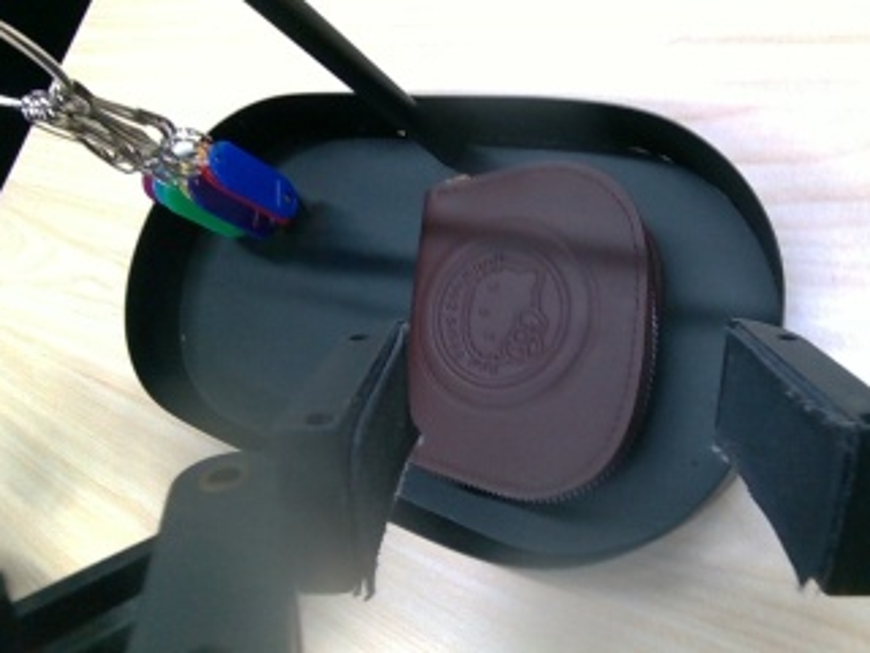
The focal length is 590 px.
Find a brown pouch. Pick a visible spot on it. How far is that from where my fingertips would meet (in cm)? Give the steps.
Where the fingertips would meet: pixel (559, 360), depth ≈ 11.2 cm
Brown pouch: pixel (536, 278), depth ≈ 18.8 cm
Forward = object depth - fingertip depth = 18.8 - 11.2 = 7.6 cm
Right of the fingertips ≈ -0.1 cm
Down from the fingertips ≈ -2.1 cm
Total distance = √(forward² + right² + down²) = √(7.6² + (-0.1)² + (-2.1)²) = 7.9 cm
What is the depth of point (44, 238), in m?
0.396
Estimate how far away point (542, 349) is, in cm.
18.3
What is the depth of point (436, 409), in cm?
19.5
